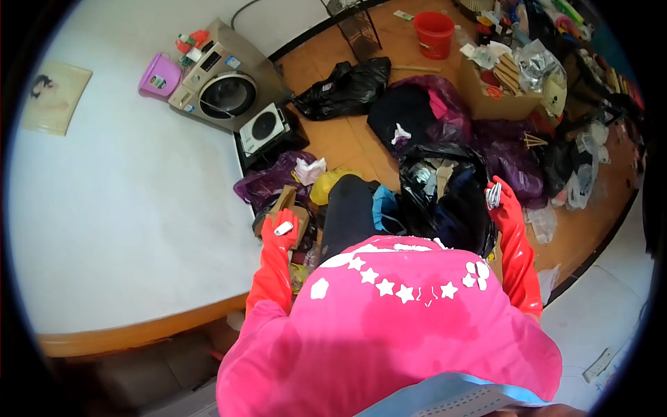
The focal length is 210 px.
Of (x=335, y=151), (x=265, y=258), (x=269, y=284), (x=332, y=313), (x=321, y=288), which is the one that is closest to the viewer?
(x=332, y=313)

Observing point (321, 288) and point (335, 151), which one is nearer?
point (321, 288)

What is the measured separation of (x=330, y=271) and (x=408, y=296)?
10.5 centimetres

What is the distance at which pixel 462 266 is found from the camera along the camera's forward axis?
236mm

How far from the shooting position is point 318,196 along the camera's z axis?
135.1 cm

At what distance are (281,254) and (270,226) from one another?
0.385 feet

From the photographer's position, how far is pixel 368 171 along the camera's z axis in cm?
145.2

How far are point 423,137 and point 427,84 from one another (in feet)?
1.162

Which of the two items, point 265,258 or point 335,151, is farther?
point 335,151

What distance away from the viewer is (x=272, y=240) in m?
0.612

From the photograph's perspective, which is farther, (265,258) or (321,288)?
(265,258)

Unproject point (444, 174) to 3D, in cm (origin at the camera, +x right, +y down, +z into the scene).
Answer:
(48.6, -13.3, 85.0)

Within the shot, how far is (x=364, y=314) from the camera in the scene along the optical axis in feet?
0.679

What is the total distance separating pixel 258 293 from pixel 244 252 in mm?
1091

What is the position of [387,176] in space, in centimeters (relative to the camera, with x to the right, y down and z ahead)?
(35.9, -19.6, 143.1)

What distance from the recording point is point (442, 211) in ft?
2.490

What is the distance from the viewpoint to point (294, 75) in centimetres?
174.7

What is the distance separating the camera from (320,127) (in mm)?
1607

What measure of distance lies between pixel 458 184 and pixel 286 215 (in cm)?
65.3

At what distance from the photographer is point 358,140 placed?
4.778ft

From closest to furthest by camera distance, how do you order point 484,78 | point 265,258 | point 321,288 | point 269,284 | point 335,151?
point 321,288 → point 269,284 → point 265,258 → point 484,78 → point 335,151

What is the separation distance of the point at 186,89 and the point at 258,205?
113.9cm

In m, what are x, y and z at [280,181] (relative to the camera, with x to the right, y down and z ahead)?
(-0.435, -0.191, 1.691)
